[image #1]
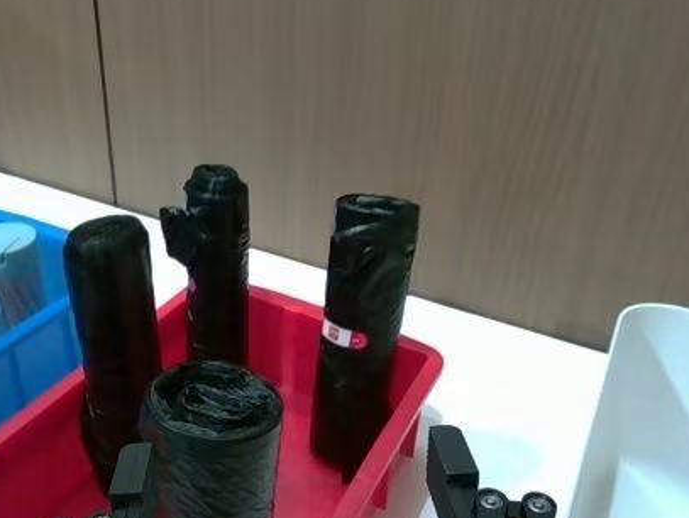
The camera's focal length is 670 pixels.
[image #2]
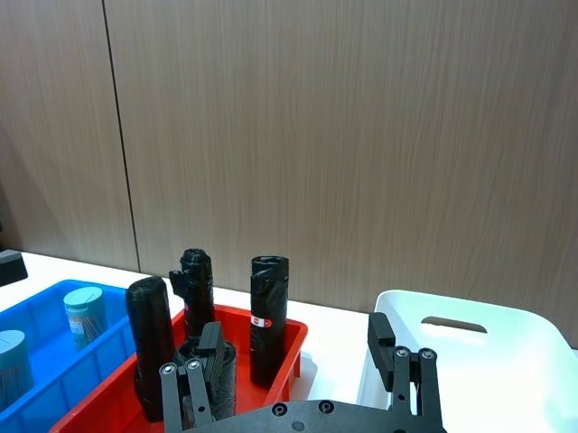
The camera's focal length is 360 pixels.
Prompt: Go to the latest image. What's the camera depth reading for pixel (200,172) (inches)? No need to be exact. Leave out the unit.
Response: 25

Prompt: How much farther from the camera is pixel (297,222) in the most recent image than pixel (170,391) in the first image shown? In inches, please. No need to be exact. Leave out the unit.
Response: 15

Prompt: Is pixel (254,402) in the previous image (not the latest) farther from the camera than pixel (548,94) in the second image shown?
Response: no

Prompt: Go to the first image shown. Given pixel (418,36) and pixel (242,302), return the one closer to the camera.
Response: pixel (242,302)

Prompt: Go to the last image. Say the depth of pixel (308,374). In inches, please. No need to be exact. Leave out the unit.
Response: 19

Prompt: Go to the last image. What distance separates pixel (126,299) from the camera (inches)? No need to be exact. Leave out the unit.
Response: 14

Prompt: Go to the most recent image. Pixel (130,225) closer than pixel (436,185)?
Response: no

